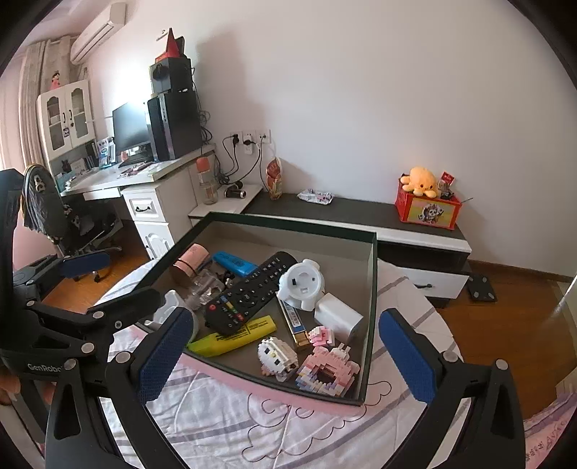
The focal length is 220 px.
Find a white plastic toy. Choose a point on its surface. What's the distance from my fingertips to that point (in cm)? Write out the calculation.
Where the fingertips would meet: pixel (286, 308), depth ≈ 12.9 cm
White plastic toy: pixel (301, 285), depth ≈ 23.1 cm
Ahead = object depth - fingertip depth = 23.1 - 12.9 = 10.2 cm
Right of the fingertips ≈ 1.7 cm
Down from the fingertips ≈ 0.4 cm
Total distance = sqrt(ahead^2 + right^2 + down^2) = sqrt(10.2^2 + 1.7^2 + 0.4^2) = 10.3 cm
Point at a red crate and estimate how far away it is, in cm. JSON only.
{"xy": [423, 210], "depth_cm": 92.6}
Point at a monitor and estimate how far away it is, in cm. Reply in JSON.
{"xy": [129, 119], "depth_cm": 106.8}
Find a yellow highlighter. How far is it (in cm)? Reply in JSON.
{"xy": [215, 344], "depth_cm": 21.6}
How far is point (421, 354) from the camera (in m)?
0.071
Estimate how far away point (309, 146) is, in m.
1.112
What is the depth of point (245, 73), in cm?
93.0
